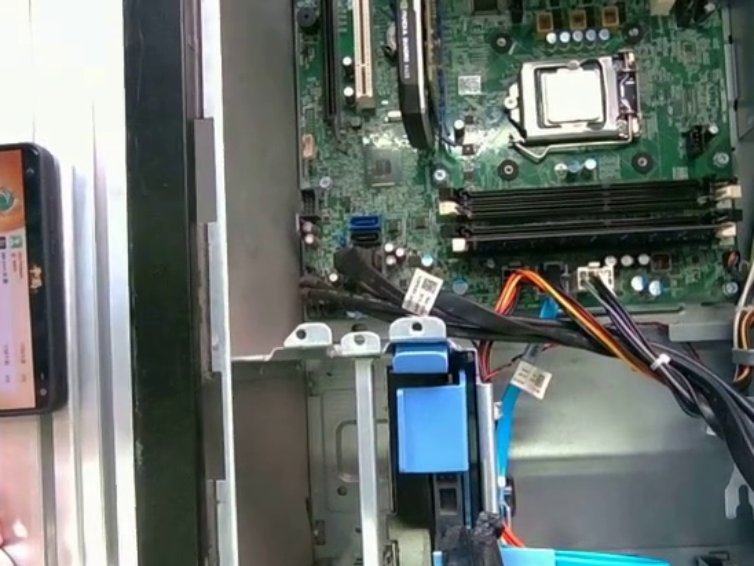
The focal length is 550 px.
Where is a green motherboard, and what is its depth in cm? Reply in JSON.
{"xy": [363, 172], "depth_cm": 31.3}
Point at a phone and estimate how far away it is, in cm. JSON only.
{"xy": [30, 327], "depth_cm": 32.9}
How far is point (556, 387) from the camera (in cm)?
32.1
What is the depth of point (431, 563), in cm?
17.0
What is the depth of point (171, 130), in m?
0.156
